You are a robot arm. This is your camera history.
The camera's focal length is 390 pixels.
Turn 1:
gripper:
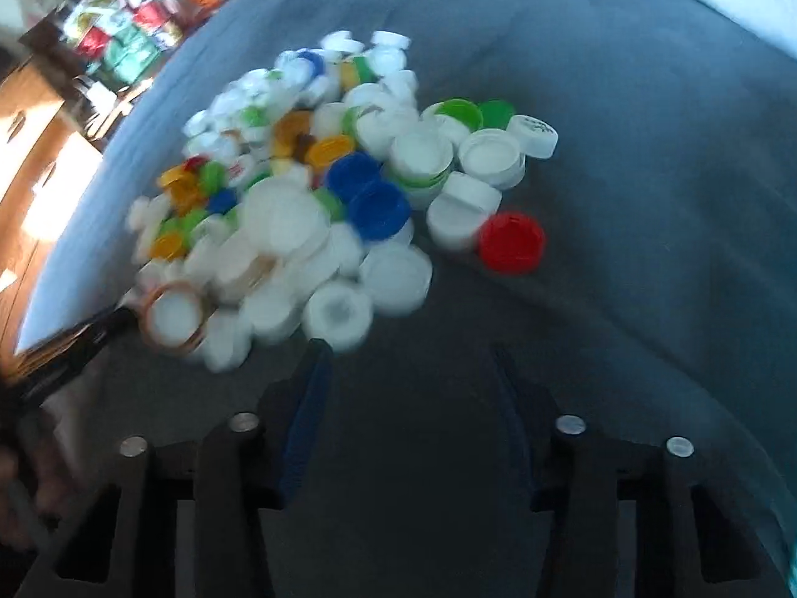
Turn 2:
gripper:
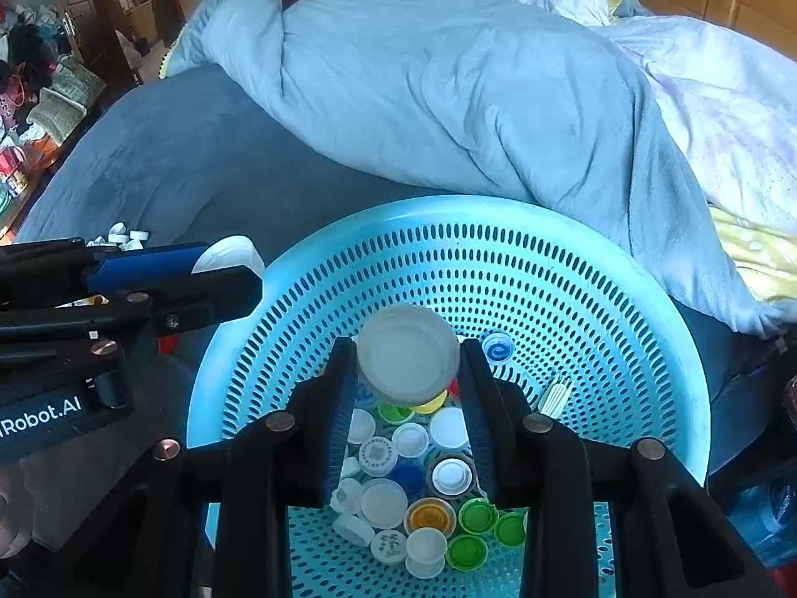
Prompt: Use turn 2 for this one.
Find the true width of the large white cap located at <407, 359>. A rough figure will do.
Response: My estimate is 3 cm.

